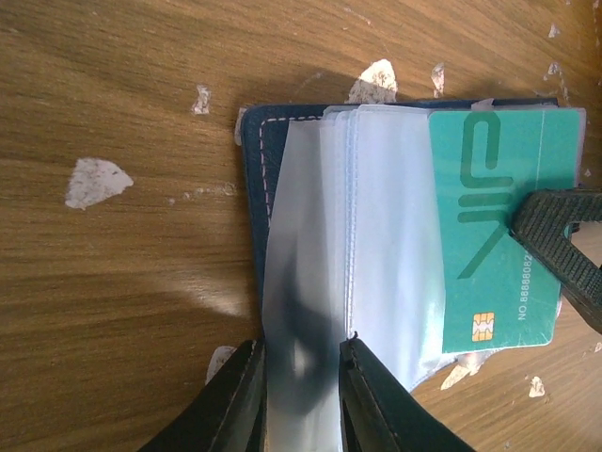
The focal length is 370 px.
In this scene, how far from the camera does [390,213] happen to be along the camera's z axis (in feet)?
0.329

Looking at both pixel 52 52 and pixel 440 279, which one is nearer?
pixel 52 52

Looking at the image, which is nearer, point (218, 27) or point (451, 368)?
point (218, 27)

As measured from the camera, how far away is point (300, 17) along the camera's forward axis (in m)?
0.087

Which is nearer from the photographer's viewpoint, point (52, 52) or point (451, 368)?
point (52, 52)

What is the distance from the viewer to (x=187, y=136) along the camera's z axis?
7.7 centimetres

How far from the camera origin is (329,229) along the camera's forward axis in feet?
0.289

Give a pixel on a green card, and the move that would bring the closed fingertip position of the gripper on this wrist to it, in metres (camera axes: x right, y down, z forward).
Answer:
(499, 217), offset (0.066, -0.038, 0.027)

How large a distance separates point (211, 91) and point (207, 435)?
0.064m

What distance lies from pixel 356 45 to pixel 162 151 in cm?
5.9

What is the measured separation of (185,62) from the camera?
74 mm

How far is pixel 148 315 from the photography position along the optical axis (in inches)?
3.11

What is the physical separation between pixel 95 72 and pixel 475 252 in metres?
0.117

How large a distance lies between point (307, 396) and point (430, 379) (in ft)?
0.248

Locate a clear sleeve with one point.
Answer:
(310, 235)

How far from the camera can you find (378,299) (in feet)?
0.343

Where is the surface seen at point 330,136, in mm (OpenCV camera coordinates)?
(7, -21, 83)

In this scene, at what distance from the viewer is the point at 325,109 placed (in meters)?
0.087

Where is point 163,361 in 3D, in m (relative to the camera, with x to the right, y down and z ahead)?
(-0.031, 0.030, 0.083)
